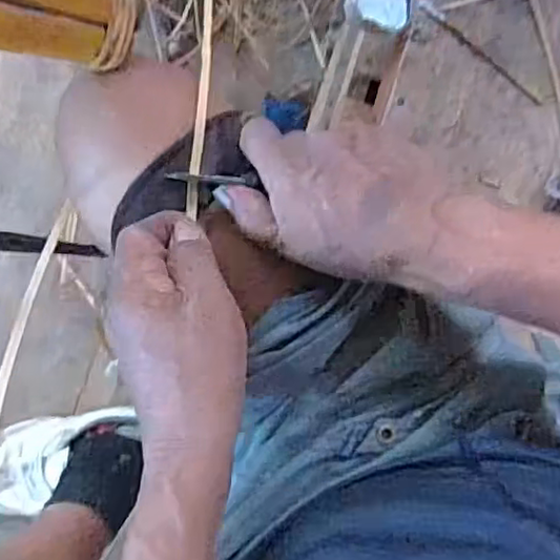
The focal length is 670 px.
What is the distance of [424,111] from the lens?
0.511 metres

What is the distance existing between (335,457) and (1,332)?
533mm

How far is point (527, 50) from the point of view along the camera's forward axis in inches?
20.22

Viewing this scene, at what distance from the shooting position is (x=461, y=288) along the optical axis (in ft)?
1.030

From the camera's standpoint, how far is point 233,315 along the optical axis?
0.322 meters

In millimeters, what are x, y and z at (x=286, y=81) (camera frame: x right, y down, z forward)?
(8, -241, 784)

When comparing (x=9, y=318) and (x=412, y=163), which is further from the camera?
(x=9, y=318)

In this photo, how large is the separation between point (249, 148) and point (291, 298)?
83mm

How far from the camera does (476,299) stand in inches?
12.40

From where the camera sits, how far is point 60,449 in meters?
0.682

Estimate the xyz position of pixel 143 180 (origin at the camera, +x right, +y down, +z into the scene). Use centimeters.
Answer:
(-7.5, -5.6, 36.5)

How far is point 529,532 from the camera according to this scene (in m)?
0.285

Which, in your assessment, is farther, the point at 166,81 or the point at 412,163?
the point at 166,81

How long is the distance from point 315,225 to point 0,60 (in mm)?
592

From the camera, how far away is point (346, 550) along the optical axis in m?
0.327

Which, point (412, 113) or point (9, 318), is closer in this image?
point (412, 113)

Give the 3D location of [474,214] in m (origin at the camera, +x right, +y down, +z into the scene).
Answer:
(0.093, -0.032, 0.317)

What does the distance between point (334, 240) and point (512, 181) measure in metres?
0.252

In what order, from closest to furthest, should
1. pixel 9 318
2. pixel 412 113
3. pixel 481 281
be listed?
1. pixel 481 281
2. pixel 412 113
3. pixel 9 318

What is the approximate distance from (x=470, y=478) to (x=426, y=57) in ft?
1.039

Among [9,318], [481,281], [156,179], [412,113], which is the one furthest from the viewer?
[9,318]

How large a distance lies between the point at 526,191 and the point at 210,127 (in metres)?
0.279

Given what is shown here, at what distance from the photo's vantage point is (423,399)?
0.381m
